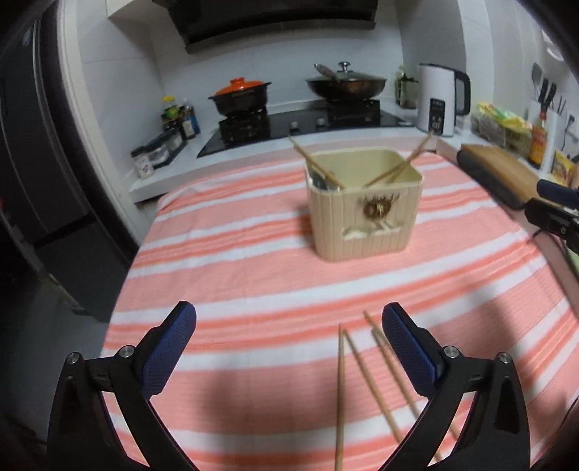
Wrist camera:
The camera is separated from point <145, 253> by 43 cm.
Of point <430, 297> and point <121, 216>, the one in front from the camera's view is point <430, 297>.
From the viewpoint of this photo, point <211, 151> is 66 cm away.
